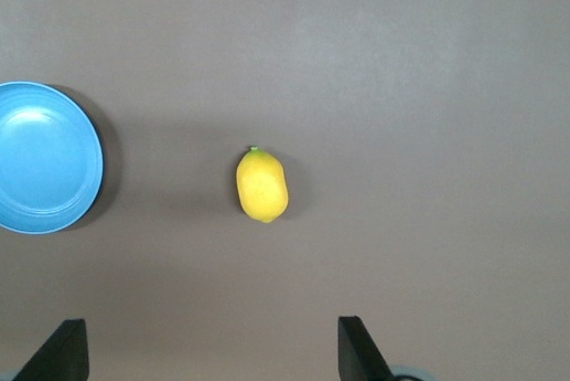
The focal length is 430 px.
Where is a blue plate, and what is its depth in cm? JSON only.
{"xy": [27, 149], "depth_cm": 55.2}
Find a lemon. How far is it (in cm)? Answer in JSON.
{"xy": [262, 188], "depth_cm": 49.2}
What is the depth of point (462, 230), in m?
0.543
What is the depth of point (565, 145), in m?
0.517
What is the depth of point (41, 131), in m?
0.547
